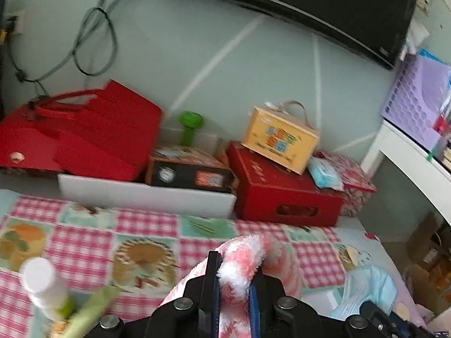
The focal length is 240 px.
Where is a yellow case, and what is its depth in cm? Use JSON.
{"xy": [283, 135], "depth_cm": 64.6}
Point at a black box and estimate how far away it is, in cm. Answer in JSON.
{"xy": [189, 170], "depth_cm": 49.0}
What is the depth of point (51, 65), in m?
0.482
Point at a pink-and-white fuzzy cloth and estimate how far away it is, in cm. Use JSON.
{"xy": [245, 260], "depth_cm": 10.1}
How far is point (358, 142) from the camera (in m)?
0.857
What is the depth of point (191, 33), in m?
0.544
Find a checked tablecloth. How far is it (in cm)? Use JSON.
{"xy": [85, 253], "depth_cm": 34.5}
